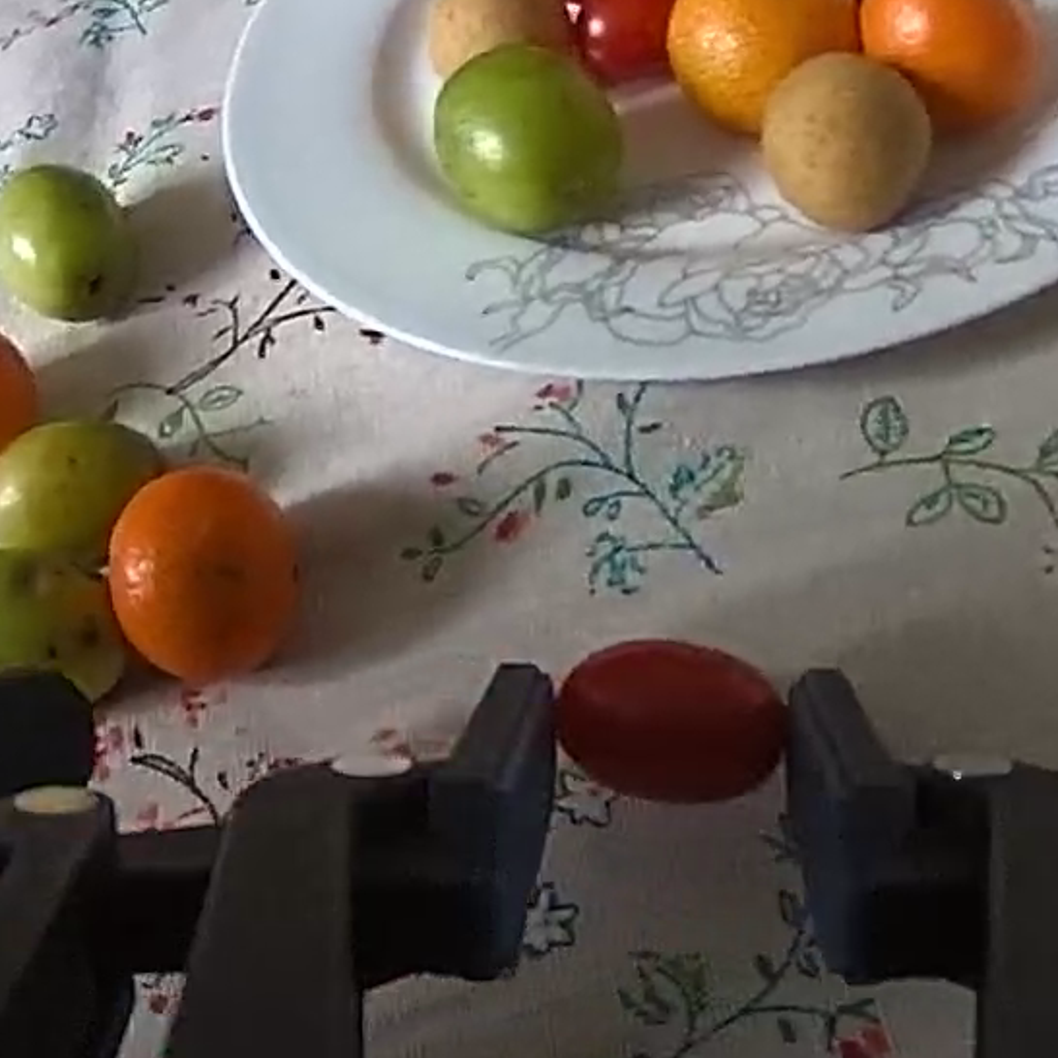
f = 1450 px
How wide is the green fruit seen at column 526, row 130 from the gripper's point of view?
0.030 m
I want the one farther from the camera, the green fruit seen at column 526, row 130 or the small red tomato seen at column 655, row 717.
the green fruit
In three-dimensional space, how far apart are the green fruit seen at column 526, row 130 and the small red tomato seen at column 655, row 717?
0.119 m
